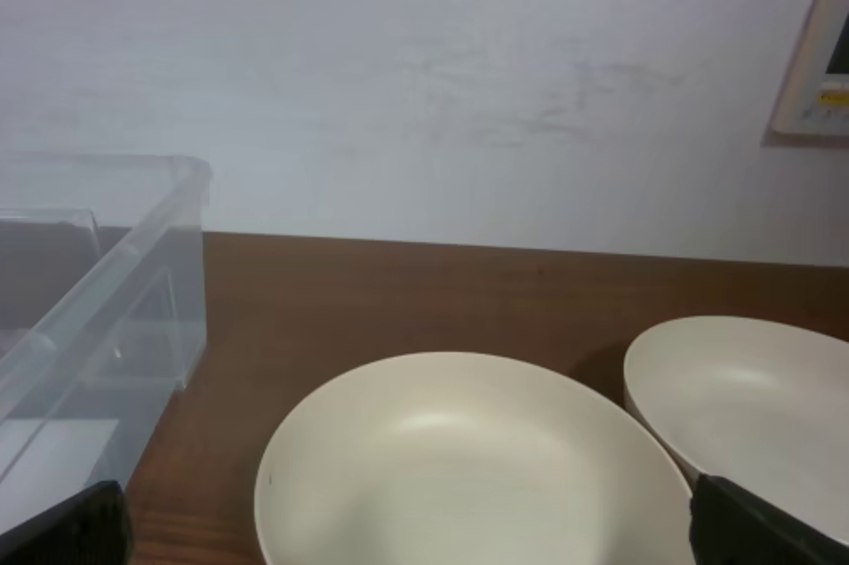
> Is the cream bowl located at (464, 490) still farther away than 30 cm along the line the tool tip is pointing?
No.
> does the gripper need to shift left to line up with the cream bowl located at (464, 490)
No.
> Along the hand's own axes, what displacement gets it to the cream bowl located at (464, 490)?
3.7 cm right, 15.5 cm down, 17.4 cm forward.
